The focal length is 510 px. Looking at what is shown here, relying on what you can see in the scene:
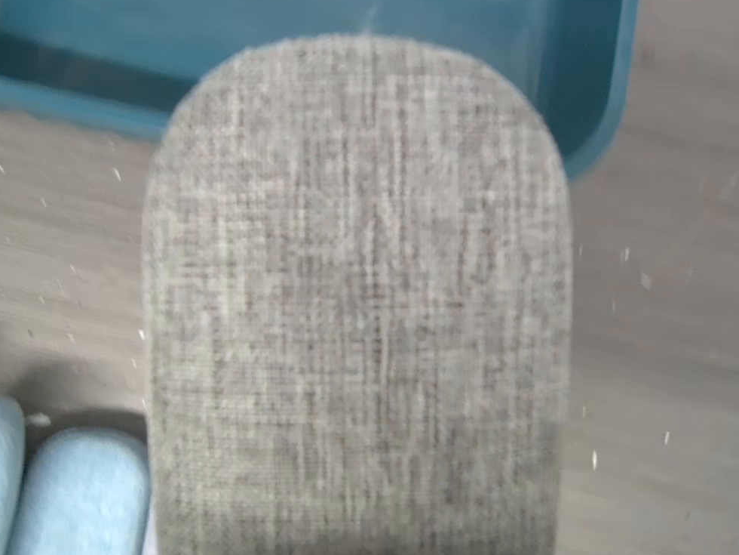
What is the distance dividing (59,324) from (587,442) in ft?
0.923

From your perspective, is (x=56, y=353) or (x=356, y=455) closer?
(x=356, y=455)

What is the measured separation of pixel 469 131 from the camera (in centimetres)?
6.3

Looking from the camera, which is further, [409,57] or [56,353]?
[56,353]

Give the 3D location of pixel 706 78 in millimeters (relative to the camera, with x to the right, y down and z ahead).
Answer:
(196, -107, 295)

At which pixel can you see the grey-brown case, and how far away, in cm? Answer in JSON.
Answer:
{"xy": [360, 303], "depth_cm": 6.2}

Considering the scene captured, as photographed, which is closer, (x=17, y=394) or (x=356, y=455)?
(x=356, y=455)

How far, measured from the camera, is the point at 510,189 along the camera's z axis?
64 mm

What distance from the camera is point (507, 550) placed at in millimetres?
66

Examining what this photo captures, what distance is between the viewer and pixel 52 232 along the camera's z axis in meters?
0.271

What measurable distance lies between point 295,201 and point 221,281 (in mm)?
13

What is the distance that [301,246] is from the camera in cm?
6.2

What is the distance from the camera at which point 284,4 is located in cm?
28.3

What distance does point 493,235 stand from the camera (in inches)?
2.50

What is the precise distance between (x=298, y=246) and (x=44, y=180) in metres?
0.273

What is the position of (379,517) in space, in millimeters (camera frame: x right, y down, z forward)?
(1, 28, 64)

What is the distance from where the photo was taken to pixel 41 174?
0.275m

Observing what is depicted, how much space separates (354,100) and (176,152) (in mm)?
23
